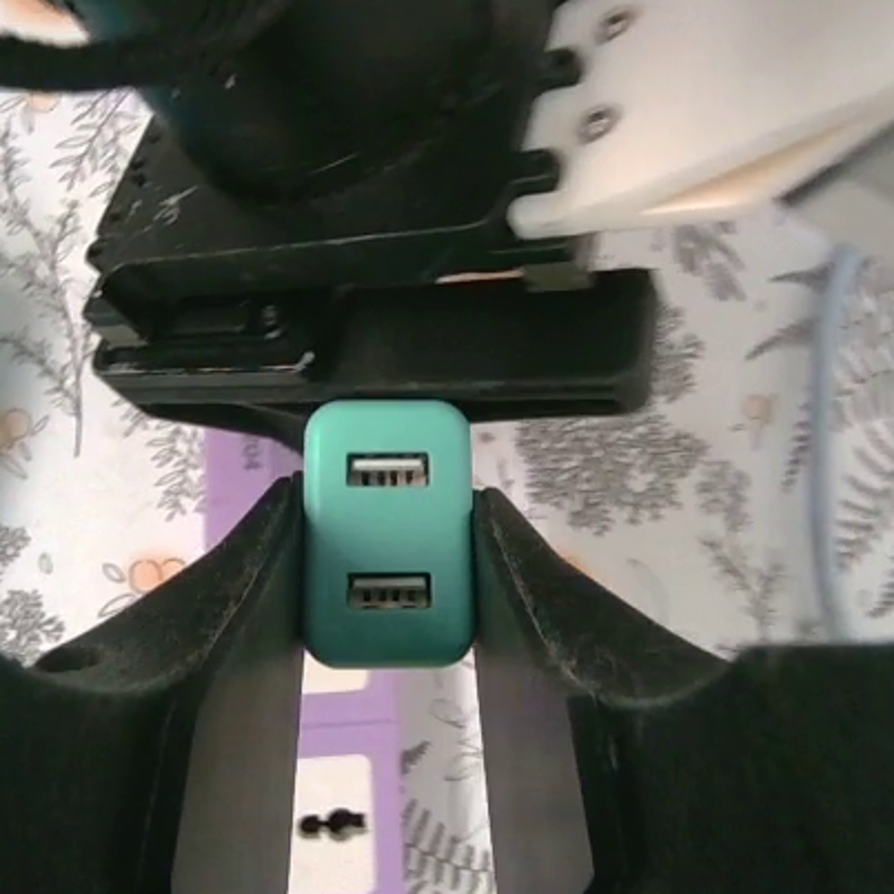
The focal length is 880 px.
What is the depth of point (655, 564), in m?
0.267
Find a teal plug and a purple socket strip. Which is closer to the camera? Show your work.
Teal plug: pixel (387, 478), depth ~ 13.1 cm
Purple socket strip: pixel (347, 881), depth ~ 21.8 cm
Comparison: 13.1 < 21.8
Closer to the camera: teal plug
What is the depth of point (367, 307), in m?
0.146
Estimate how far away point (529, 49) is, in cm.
12.9
